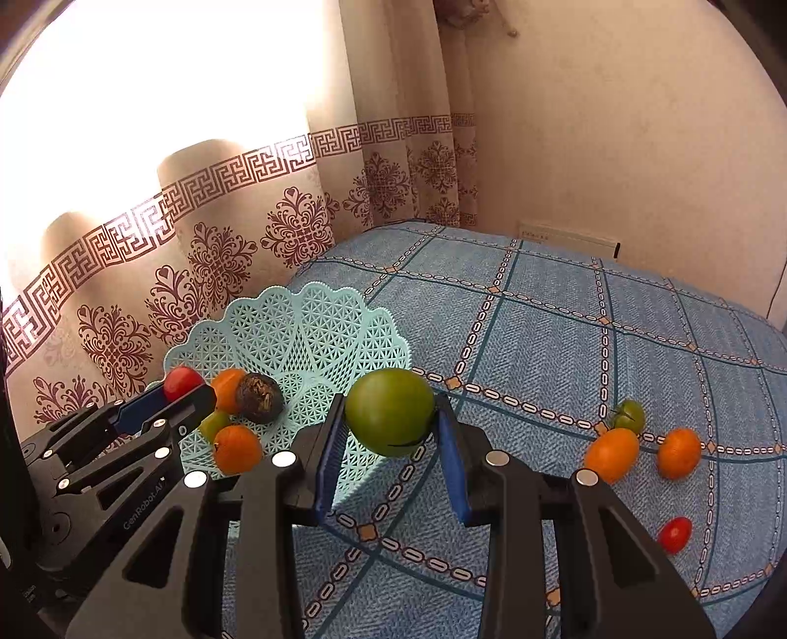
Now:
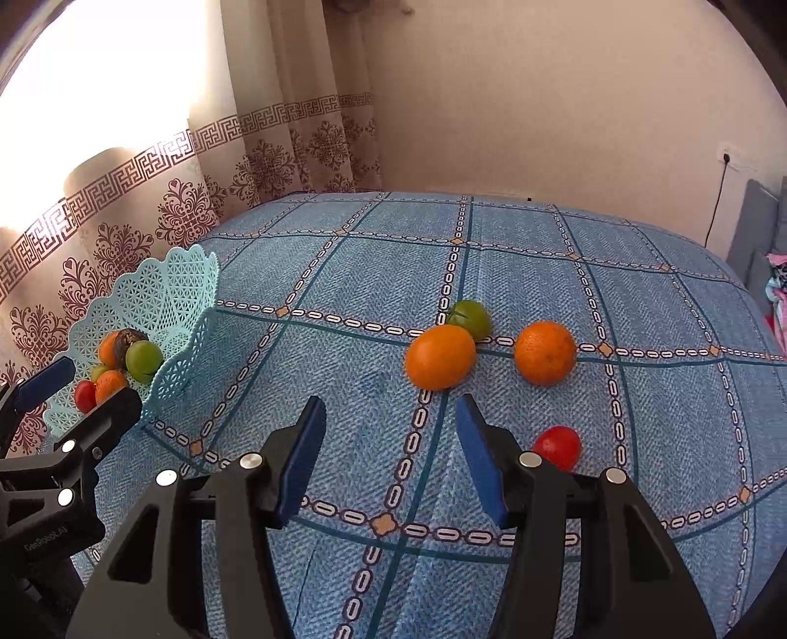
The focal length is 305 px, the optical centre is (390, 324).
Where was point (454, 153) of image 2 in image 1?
[553, 187]
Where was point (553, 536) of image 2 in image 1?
on the gripper
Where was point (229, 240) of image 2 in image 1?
[359, 270]
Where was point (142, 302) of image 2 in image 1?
[263, 334]
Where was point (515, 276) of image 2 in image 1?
[653, 369]
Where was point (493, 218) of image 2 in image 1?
[625, 293]
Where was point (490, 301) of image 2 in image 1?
[639, 396]
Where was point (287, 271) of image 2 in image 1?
[447, 331]
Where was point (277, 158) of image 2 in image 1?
[392, 176]
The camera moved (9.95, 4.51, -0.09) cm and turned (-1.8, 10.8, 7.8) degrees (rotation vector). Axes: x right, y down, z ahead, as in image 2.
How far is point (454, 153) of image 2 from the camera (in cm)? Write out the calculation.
Match in image 1: (553, 187)
Lens distortion: too large to triangulate
Depth ≈ 97.1 cm
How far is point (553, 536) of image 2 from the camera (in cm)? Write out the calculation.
Match in image 1: it moves with the camera, so can't triangulate
Depth ≈ 4.7 cm
